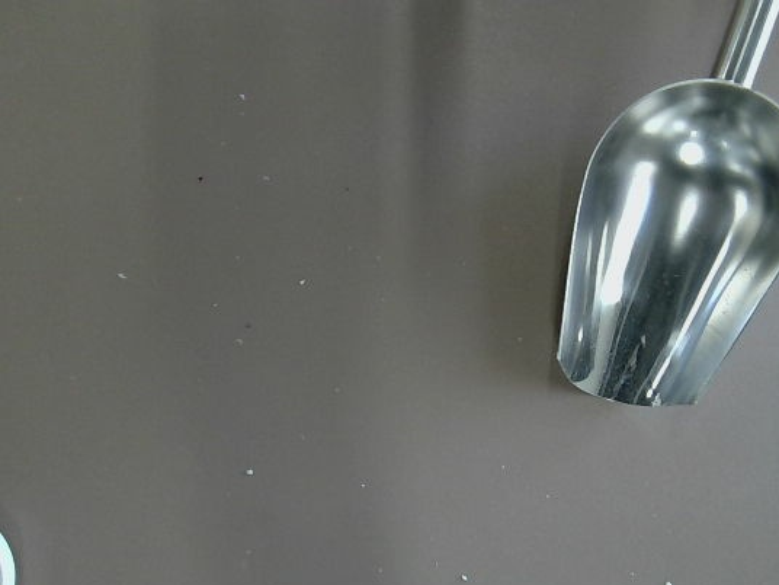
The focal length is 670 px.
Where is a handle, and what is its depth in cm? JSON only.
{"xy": [741, 57], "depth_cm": 28.1}
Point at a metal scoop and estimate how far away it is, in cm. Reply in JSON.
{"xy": [695, 192], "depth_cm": 30.7}
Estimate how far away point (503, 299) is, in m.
0.33
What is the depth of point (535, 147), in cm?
32.7
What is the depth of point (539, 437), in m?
0.34
